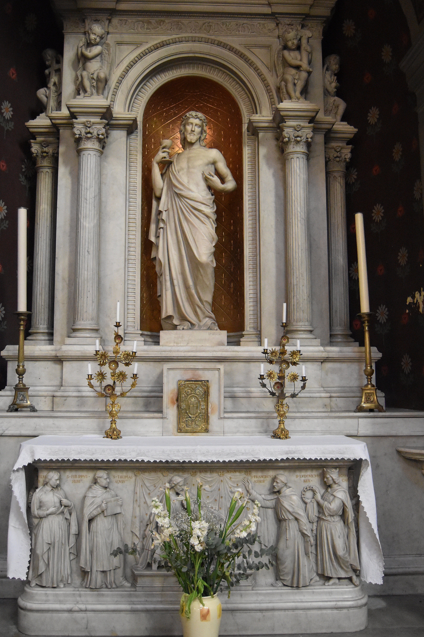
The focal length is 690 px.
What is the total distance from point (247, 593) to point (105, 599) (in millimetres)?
896

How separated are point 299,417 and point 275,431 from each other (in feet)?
1.61

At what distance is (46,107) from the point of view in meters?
6.55

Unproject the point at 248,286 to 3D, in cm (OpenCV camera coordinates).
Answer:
(35, -30, 648)

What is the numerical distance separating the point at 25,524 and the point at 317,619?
195 cm

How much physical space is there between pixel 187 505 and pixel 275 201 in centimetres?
328

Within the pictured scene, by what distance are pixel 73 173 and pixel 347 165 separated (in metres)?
2.78

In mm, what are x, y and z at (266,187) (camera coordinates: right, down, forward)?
(516, -1235, 6462)

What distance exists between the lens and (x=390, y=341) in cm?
639

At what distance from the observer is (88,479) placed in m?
4.58

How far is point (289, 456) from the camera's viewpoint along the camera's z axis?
4.55 m

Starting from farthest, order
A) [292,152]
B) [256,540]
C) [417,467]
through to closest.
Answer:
[292,152] > [417,467] > [256,540]

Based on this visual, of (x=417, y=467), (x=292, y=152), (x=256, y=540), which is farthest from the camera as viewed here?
(x=292, y=152)

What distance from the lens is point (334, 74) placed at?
6.70 meters

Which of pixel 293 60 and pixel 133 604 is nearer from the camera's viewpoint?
pixel 133 604

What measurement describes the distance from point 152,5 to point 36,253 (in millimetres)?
2640

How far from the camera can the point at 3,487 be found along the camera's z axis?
5140 millimetres

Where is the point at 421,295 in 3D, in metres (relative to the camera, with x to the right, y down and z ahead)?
(1.73, -0.19, 5.72)

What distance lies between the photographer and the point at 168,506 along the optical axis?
416 cm

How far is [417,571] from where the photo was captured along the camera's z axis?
5189 mm

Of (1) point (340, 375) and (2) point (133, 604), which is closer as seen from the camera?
(2) point (133, 604)

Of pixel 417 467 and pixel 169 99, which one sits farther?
pixel 169 99

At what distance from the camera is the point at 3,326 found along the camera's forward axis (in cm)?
646
